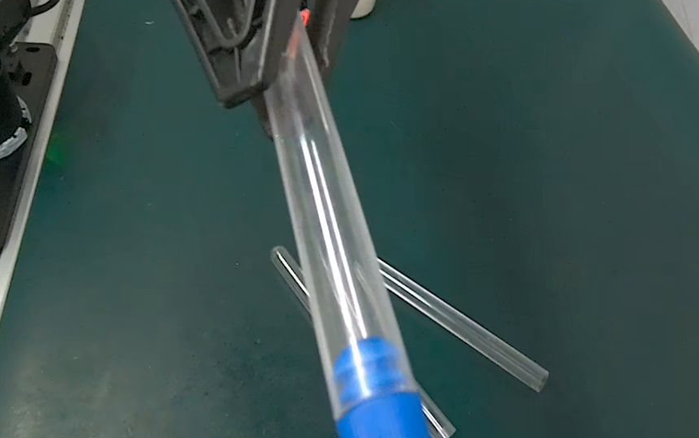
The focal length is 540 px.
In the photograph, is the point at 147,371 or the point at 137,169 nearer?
the point at 147,371

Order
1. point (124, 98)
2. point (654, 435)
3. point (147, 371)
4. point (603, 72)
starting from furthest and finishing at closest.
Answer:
point (603, 72) > point (124, 98) > point (654, 435) > point (147, 371)

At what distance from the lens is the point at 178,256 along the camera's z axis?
412 mm

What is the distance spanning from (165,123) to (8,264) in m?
0.161

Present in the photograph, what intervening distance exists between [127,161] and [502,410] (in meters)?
0.341

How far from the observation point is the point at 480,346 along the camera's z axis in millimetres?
415

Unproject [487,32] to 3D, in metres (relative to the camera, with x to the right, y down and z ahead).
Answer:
(0.167, -0.210, 0.639)

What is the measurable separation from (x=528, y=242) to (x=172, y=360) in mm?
300

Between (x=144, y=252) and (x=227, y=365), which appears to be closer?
(x=227, y=365)

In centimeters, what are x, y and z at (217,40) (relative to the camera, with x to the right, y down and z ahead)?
(-3.5, -4.5, 14.2)

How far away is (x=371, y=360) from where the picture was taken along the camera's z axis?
3.82 inches

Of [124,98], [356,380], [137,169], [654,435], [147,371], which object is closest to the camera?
[356,380]

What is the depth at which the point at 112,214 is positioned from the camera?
0.422 m

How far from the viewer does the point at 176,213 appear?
433 millimetres

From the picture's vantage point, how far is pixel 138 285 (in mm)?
395

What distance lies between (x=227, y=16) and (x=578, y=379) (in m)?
0.373

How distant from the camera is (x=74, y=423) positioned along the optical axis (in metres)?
0.342

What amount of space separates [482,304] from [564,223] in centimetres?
12.5

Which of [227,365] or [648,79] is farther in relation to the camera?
[648,79]

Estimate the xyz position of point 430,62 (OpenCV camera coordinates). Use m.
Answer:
(0.090, -0.163, 0.589)

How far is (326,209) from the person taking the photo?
0.373 feet

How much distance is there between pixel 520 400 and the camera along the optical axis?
399mm

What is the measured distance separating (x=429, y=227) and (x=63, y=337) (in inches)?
11.14
